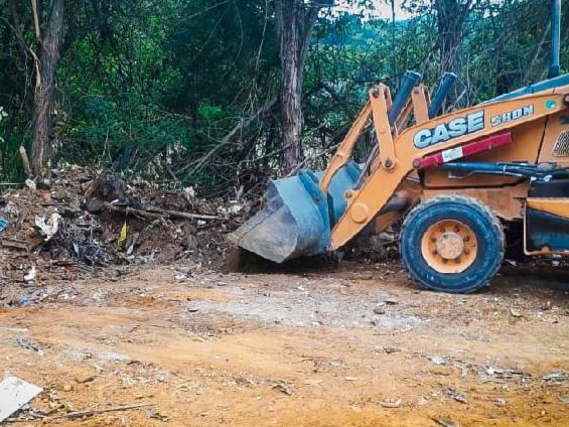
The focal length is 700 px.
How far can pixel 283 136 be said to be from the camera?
39.3ft

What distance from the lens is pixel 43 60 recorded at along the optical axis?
11140mm

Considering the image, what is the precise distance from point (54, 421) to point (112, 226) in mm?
5915

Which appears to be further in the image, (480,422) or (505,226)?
(505,226)

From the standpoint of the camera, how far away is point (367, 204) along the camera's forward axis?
733cm

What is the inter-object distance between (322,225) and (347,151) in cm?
85

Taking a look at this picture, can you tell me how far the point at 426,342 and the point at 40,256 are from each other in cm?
492

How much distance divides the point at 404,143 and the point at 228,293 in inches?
92.2

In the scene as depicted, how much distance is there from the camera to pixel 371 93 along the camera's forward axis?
7400 millimetres

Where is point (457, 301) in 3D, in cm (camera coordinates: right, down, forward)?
(154, 78, 632)

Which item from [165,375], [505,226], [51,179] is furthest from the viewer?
[51,179]

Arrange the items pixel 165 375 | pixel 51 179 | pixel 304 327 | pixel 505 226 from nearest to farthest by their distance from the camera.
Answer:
pixel 165 375 < pixel 304 327 < pixel 505 226 < pixel 51 179

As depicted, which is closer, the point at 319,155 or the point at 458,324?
the point at 458,324

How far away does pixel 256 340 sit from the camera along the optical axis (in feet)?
16.4

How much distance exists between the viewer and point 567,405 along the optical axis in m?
3.75

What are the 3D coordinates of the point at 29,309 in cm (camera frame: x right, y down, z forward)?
(-225, 85, 611)

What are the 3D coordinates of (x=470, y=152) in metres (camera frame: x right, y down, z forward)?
(1.80, -0.59, 6.90)

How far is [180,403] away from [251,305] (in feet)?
7.87

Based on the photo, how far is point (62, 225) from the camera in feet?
28.0

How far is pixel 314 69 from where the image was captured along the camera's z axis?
1336 cm

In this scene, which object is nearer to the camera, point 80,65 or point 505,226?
point 505,226

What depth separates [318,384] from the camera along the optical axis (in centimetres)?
404

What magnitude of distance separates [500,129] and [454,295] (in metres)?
1.64
